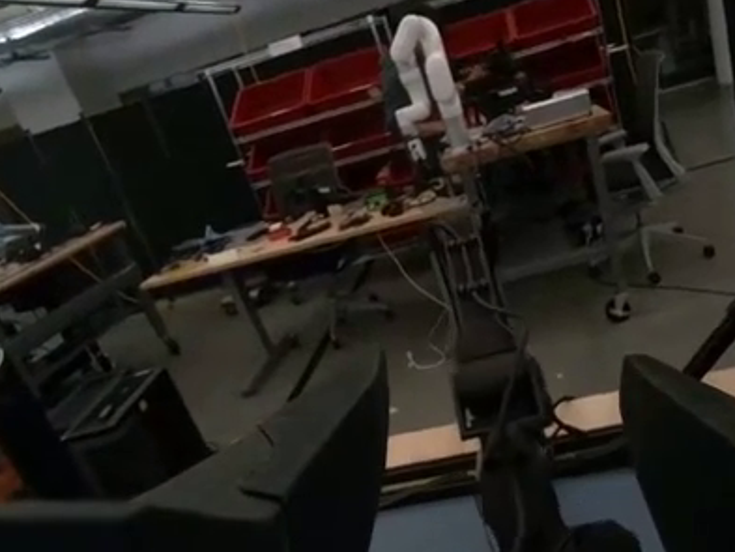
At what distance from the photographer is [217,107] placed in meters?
4.419

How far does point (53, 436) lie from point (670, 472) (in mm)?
2227

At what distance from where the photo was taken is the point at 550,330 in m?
3.008

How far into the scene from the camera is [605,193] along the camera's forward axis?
2654 mm

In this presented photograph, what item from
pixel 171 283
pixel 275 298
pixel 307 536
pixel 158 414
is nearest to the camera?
pixel 307 536

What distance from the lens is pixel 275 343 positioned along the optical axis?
391.8 cm

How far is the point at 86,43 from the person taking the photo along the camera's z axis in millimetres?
5491

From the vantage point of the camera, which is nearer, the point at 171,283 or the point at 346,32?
the point at 171,283

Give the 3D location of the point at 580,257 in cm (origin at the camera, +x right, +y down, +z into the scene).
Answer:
(111.3, -9.7, 303.5)

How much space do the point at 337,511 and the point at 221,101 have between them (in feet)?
14.972

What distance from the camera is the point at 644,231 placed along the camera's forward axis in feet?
10.636

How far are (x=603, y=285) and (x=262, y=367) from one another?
1995 mm

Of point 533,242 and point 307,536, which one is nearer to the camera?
point 307,536

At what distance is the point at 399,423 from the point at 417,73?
152.8 cm

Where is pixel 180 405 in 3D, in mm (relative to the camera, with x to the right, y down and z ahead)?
(-811, 572, 2811)

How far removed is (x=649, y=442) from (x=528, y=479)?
391 mm

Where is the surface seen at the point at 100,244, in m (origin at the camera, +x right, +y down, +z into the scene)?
(-1.669, -0.200, 4.106)

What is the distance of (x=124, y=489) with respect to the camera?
249.3 cm

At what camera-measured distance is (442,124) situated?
107.49 inches

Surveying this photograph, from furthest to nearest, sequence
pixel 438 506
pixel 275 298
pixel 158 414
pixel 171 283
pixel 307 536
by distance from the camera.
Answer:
pixel 275 298 > pixel 171 283 > pixel 158 414 > pixel 438 506 > pixel 307 536

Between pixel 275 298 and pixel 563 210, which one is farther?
pixel 275 298

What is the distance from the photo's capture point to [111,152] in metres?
4.720

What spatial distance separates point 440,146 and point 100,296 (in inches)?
91.66
